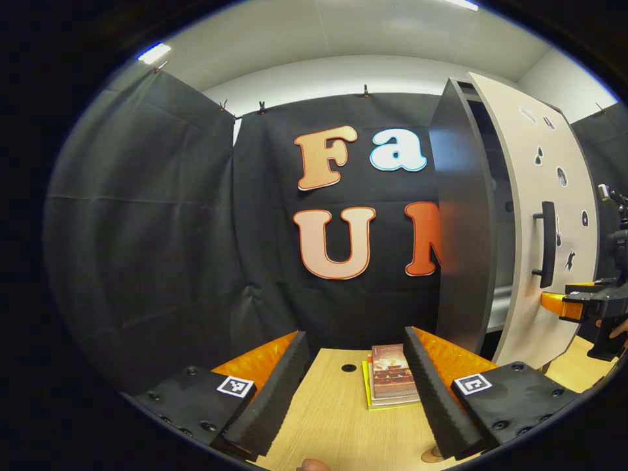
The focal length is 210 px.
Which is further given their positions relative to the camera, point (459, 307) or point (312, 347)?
point (312, 347)

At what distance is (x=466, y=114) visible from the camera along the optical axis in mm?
70

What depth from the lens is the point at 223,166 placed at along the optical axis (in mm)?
229

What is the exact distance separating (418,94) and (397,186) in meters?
0.164

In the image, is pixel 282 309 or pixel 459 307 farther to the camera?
pixel 282 309

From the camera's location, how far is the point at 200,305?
18.8 centimetres

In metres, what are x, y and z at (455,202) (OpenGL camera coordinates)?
(0.092, 0.026, -0.113)

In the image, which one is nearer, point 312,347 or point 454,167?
point 454,167

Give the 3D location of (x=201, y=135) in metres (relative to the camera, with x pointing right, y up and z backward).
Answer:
(-0.141, 0.132, -0.198)

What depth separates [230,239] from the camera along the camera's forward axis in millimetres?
229

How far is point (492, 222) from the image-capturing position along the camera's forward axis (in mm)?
69

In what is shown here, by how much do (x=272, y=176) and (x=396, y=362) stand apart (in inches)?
9.72

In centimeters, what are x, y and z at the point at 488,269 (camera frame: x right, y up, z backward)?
(8.0, -1.8, -7.1)

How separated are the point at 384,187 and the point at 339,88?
0.609 ft

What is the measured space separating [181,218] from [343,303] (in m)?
0.197

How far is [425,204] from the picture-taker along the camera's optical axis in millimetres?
179

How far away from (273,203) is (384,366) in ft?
0.700

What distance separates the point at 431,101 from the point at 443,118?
0.141m

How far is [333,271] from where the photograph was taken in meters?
0.209

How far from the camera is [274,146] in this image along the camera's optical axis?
0.237 meters

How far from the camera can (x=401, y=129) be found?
7.76 inches
